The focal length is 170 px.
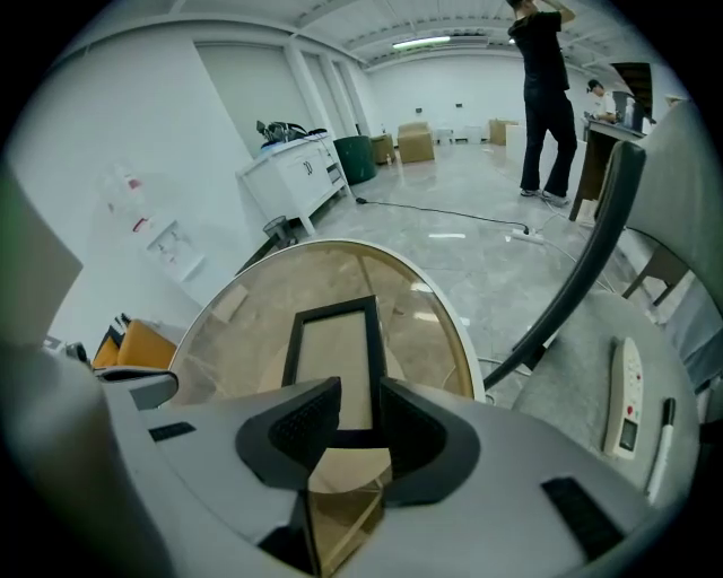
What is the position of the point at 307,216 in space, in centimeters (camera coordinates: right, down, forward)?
(-48.3, -71.3, 140.9)

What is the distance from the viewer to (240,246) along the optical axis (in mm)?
1312

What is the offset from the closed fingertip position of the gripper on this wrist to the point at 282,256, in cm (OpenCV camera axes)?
(-19.0, -15.0, 29.2)

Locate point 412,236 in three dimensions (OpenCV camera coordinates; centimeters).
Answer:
(32.9, -38.2, 104.2)

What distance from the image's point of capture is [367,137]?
178.5 centimetres

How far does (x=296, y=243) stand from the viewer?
1.477 m

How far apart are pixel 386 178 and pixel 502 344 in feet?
7.753

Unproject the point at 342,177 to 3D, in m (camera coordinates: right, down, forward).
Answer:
(-0.228, -1.422, 1.808)

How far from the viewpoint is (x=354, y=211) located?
5.181 feet

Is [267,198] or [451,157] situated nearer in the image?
[267,198]

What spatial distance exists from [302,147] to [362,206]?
794 millimetres

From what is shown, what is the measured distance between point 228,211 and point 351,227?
1.081 metres

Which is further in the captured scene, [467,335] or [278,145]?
[278,145]

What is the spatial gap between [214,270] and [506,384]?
159.9 cm

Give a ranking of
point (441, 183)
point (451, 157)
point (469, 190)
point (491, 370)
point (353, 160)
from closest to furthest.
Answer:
1. point (491, 370)
2. point (469, 190)
3. point (441, 183)
4. point (353, 160)
5. point (451, 157)

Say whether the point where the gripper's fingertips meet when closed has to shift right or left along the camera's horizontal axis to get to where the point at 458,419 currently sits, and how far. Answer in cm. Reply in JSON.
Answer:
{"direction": "right", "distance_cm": 4.4}

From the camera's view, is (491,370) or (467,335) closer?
(467,335)

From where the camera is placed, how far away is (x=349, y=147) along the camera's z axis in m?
1.806

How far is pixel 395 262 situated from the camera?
25.9 cm

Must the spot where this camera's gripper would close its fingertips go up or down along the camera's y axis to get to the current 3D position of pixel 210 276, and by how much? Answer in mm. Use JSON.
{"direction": "up", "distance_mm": 183}

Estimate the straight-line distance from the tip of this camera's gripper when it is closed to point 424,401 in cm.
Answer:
5.2

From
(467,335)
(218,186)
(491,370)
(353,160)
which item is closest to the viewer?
(467,335)

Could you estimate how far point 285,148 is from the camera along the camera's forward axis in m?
1.021

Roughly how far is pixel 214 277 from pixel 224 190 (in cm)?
79.5

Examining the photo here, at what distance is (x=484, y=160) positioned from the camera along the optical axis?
1.848 meters

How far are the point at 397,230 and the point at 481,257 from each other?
584 mm

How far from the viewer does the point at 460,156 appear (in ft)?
7.198
